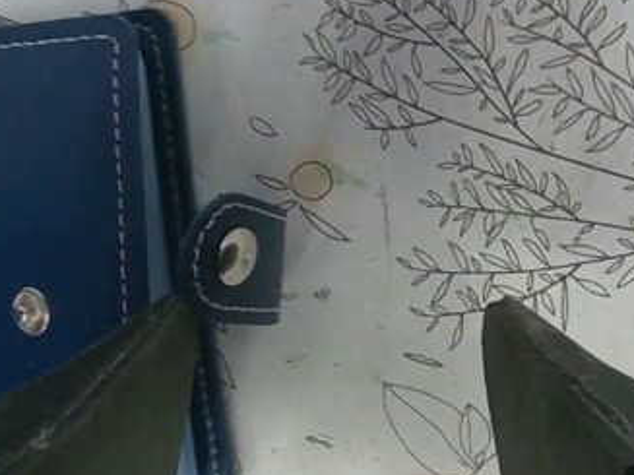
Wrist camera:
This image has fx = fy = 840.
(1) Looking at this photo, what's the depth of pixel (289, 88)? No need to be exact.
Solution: about 0.17 m
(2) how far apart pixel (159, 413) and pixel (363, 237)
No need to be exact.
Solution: about 0.06 m
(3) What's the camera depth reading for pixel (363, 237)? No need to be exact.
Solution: about 0.17 m
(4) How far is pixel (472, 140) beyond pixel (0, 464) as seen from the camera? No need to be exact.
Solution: about 0.08 m
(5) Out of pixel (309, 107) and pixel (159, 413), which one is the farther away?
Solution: pixel (309, 107)
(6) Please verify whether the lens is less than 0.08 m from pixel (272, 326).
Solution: no
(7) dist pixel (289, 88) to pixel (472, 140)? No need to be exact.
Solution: about 0.04 m
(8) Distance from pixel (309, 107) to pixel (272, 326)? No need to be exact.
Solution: about 0.05 m
